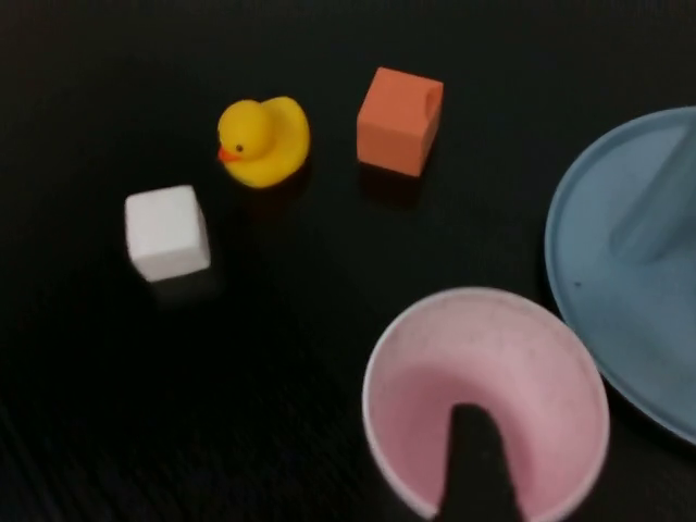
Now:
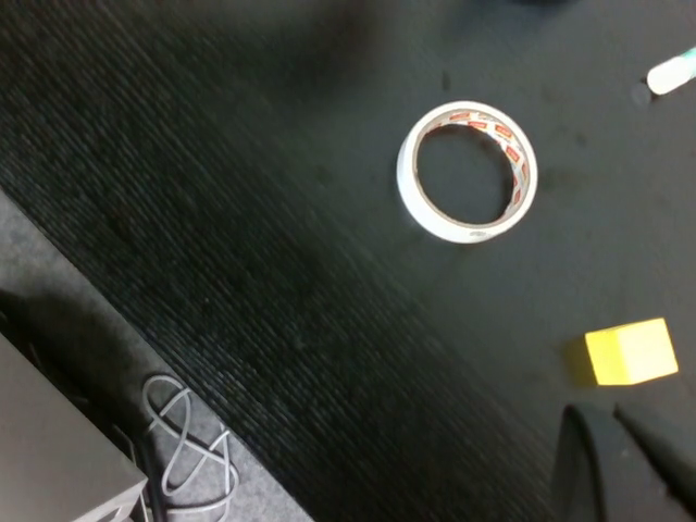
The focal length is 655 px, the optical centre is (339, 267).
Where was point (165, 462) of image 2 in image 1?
out of view
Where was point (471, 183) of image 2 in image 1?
out of view
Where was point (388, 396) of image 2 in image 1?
out of view
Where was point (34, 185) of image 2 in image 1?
out of view
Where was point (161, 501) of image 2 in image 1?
out of view
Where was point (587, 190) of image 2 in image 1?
out of view
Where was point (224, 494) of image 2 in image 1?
out of view
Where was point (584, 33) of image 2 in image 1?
out of view
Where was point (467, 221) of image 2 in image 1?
out of view
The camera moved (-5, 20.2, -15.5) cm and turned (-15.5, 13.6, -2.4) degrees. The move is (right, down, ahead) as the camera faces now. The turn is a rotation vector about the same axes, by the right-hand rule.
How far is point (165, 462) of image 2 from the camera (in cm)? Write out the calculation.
In image 1: out of view, so can't triangulate
Depth by eye ≈ 113.0 cm
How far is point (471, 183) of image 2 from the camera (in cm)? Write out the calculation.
In image 1: out of view, so can't triangulate
Depth by eye ≈ 47.0 cm
